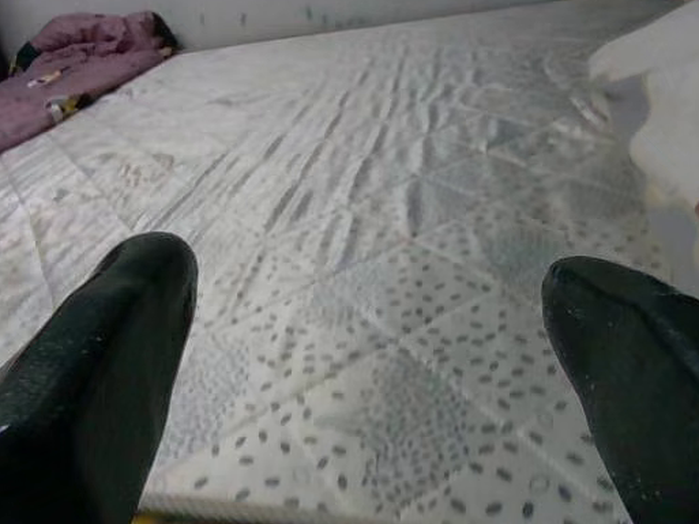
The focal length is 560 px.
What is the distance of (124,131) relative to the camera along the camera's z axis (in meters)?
0.96

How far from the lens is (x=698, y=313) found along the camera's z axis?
0.239ft

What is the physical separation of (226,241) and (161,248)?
0.47 meters

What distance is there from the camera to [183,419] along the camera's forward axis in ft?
1.17

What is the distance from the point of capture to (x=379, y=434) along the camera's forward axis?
32.5 cm

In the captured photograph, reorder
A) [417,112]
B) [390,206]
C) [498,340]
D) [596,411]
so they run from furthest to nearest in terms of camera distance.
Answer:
1. [417,112]
2. [390,206]
3. [498,340]
4. [596,411]

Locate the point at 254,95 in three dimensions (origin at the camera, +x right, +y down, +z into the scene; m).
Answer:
(-0.178, -0.308, 1.006)

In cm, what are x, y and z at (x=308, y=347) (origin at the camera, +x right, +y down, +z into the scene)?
(-3.0, 6.1, 39.6)

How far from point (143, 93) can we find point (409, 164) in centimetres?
80.2

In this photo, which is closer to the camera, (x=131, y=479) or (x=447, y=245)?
(x=131, y=479)

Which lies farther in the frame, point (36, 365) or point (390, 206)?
point (390, 206)

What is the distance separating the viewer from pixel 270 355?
396 mm

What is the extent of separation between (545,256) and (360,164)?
0.929 feet

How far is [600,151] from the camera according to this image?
606 mm

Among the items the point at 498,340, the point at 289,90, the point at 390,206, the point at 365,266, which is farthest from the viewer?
the point at 289,90

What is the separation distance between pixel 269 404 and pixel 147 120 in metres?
0.79

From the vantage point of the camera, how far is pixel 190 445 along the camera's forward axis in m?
0.34

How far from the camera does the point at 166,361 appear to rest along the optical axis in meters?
0.09

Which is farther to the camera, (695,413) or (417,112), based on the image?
(417,112)

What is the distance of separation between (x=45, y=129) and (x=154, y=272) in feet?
3.88

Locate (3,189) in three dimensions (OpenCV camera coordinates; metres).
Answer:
(-0.520, -0.109, 0.813)

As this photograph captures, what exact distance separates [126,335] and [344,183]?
0.57 meters

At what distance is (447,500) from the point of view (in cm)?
28.7
